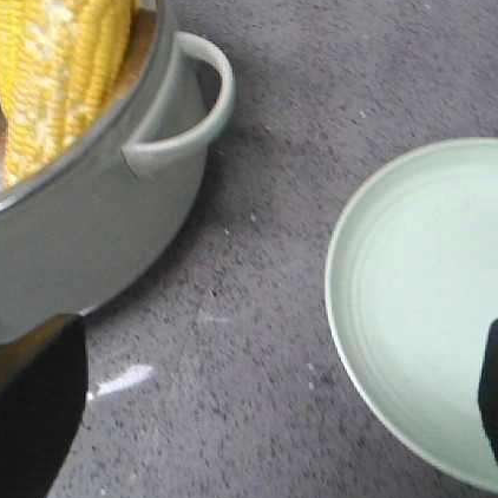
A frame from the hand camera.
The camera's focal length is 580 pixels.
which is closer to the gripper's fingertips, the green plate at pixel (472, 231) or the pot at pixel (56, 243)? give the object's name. pot
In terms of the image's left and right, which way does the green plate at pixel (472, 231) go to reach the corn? left
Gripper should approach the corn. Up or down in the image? up
